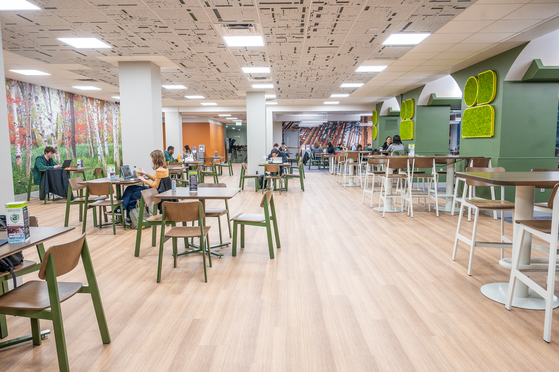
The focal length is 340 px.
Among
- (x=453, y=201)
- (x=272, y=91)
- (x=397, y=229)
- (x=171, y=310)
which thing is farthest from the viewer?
(x=272, y=91)

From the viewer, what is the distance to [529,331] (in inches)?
90.8

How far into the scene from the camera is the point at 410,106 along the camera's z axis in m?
10.8

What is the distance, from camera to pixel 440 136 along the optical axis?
10.3 meters

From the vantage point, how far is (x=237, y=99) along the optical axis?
1297 centimetres

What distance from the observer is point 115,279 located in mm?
3324

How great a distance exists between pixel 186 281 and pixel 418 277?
227 centimetres

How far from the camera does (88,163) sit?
39.5 ft

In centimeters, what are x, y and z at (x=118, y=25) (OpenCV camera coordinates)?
(-222, -222, 465)

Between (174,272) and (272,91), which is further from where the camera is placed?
(272,91)

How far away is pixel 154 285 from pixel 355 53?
204 inches

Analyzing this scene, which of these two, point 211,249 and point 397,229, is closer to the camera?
point 211,249

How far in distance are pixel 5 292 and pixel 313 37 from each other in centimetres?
488

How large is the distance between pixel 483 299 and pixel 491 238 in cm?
210

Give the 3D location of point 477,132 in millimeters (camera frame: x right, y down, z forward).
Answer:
(4046, -1090, 6891)

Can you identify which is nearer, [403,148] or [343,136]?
[403,148]

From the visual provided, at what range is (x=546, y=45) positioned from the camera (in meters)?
5.63

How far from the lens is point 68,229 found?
2.10 metres

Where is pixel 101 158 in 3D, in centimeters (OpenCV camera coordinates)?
(-686, -106, 1298)

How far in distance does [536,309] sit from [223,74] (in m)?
7.41

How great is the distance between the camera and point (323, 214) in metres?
6.33

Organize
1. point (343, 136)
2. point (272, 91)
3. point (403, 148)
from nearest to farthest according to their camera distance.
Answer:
1. point (403, 148)
2. point (272, 91)
3. point (343, 136)

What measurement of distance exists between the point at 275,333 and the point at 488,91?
6.44 metres
